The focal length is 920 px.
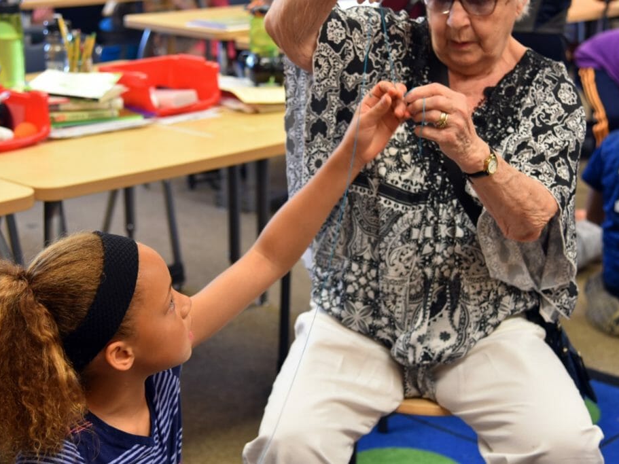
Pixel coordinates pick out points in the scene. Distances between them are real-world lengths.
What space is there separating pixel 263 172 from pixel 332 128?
1.16 metres

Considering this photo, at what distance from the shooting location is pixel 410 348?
187 centimetres

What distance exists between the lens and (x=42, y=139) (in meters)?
2.40

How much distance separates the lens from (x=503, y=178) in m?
1.66

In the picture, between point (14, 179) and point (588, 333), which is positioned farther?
point (588, 333)

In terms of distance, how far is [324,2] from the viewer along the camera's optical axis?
5.86 feet

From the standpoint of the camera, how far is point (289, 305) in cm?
311

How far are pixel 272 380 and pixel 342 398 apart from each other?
3.82 ft

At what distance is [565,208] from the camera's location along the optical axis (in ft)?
5.88

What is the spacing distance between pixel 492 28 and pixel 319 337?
2.34 ft

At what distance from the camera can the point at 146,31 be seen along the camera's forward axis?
4.44 metres

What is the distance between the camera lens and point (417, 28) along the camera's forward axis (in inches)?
77.4

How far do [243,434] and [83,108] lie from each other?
3.34 ft

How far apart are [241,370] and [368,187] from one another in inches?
51.3

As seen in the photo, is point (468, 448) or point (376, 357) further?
point (468, 448)

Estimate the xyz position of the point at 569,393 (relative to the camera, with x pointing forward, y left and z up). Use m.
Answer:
(1.79, -0.50, -0.31)

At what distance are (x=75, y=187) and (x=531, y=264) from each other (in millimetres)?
988

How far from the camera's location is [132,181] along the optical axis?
2126mm

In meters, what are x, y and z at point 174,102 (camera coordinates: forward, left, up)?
(2.75, 0.40, 0.38)

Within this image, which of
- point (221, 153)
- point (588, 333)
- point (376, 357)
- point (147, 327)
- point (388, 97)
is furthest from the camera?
point (588, 333)

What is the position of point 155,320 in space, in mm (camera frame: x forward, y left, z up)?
(1372, 229, -131)

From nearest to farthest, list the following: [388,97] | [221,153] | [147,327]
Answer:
[147,327]
[388,97]
[221,153]
